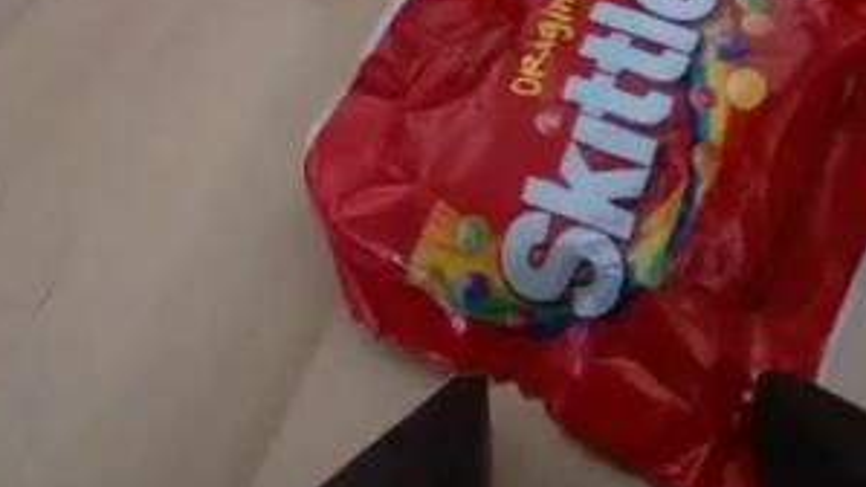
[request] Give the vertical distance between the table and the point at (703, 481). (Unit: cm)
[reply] Approx. 0.0 centimeters
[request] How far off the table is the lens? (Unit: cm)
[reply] Approx. 10.6 centimeters
